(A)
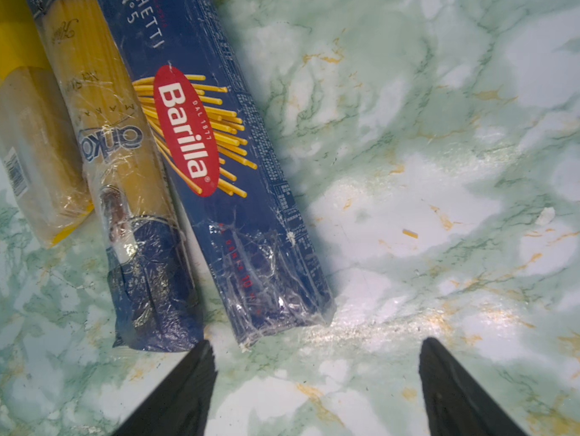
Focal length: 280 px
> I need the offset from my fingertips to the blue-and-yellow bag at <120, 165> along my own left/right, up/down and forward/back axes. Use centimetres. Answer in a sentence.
Relative to the jaws and in their own frame, the blue-and-yellow bag at <120, 165> is 14.4 centimetres to the left, 0.9 centimetres up and 13.6 centimetres forward.
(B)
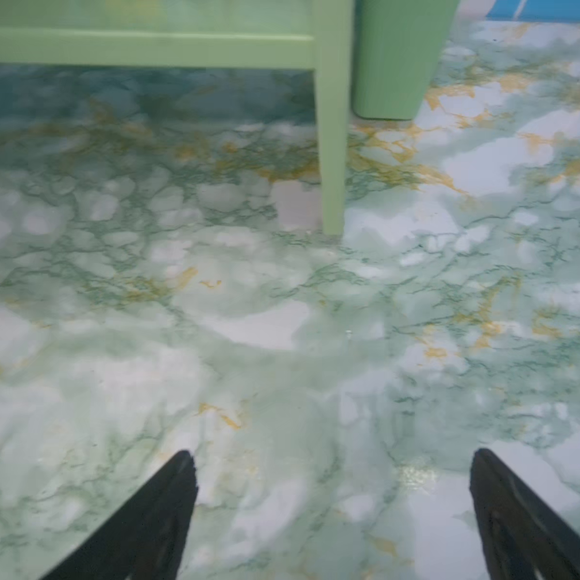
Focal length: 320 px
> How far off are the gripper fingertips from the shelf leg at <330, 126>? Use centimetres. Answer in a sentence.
The gap from the gripper tips to the shelf leg at <330, 126> is around 11.9 centimetres.
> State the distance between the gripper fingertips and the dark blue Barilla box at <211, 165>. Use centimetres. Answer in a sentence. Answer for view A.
The dark blue Barilla box at <211, 165> is located 12.0 centimetres from the end effector's fingertips.
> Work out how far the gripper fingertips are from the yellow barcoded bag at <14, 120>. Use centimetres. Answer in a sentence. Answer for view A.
The gap from the gripper tips to the yellow barcoded bag at <14, 120> is around 30.5 centimetres.
